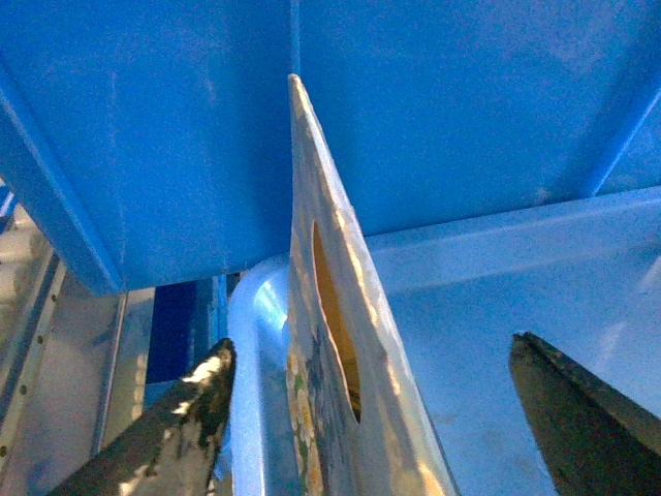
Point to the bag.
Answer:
[331,341]

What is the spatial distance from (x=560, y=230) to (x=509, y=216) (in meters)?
0.04

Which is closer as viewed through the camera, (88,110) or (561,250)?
(88,110)

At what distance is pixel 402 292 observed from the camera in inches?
9.80

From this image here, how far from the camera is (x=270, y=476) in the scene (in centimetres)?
16.5

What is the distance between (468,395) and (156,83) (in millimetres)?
196

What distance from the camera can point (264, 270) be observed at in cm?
22.6

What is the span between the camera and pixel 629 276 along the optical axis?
10.48 inches

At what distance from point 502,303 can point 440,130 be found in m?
0.11

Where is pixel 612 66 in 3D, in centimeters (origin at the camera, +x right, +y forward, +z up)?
(13.3, 20.4, 9.4)

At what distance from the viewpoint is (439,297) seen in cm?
25.0

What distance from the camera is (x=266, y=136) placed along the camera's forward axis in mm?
177

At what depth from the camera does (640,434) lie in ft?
0.23

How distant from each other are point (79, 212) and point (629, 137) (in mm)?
290

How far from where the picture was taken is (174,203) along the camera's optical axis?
19.2cm

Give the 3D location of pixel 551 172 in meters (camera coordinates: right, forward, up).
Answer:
(0.124, 0.246, 0.051)

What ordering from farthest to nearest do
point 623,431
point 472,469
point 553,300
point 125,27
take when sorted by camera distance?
point 553,300
point 472,469
point 125,27
point 623,431

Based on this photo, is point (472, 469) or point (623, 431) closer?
point (623, 431)
